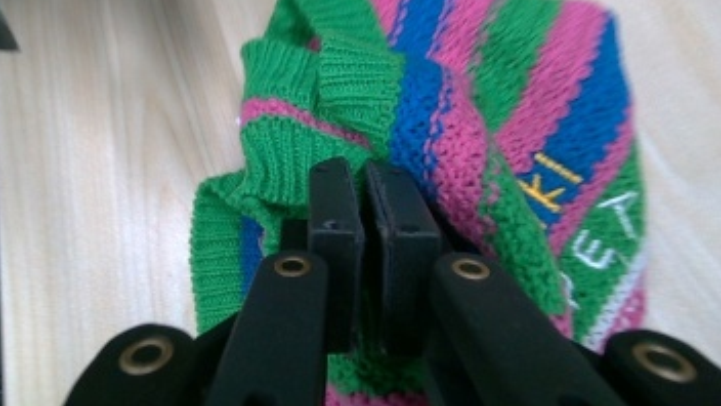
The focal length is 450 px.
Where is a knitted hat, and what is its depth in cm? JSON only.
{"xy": [443, 72], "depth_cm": 10.0}
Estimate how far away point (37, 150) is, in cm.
18.1
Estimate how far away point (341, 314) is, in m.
0.076
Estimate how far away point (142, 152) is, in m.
0.173
